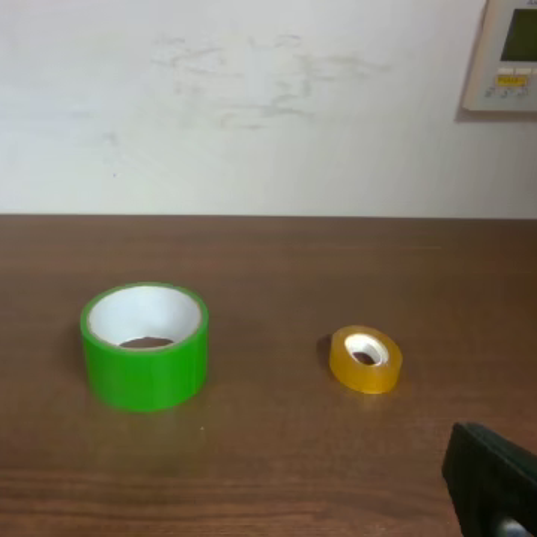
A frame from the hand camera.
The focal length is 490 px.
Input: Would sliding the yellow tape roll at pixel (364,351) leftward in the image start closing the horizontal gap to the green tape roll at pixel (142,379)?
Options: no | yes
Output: yes
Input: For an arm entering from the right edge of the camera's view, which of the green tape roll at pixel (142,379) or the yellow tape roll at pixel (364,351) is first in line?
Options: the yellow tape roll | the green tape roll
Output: the yellow tape roll
